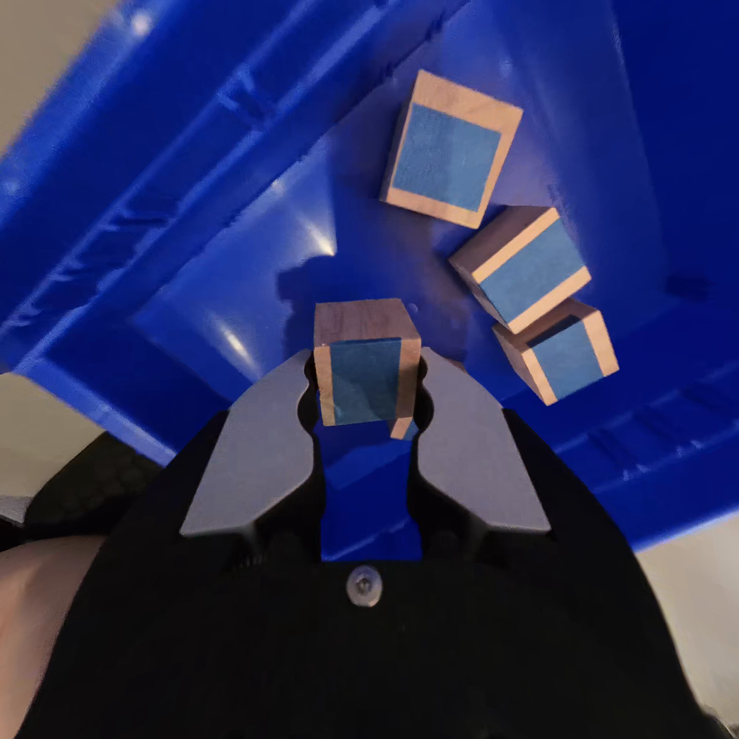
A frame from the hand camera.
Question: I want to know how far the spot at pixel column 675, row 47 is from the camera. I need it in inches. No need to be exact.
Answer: 4 in

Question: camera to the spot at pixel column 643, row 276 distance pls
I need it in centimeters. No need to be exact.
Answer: 18 cm

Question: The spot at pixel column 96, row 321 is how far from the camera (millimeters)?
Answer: 143 mm

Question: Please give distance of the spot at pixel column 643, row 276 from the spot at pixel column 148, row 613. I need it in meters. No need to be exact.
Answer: 0.25 m

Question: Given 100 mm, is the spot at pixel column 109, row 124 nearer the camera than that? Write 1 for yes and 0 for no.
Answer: 1

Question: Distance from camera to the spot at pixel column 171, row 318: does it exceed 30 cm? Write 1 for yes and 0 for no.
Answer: 0

